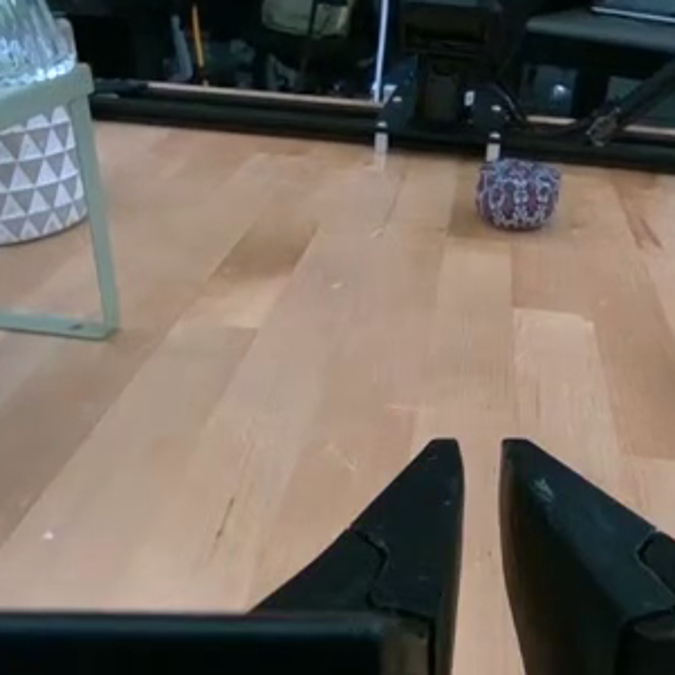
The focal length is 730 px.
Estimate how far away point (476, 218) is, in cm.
58.3
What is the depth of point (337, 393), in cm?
36.6
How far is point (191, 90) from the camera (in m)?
0.806
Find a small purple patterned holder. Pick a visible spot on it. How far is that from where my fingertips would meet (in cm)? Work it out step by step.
Where the fingertips would meet: at (475, 471), depth ~ 11.0 cm
Small purple patterned holder: at (519, 189), depth ~ 52.6 cm
Ahead = object depth - fingertip depth = 52.6 - 11.0 = 41.6 cm
Right of the fingertips ~ 7.0 cm
Down from the fingertips ~ -13.1 cm
Distance = sqrt(ahead**2 + right**2 + down**2) = sqrt(41.6**2 + 7.0**2 + (-13.1)**2) = 44.2 cm
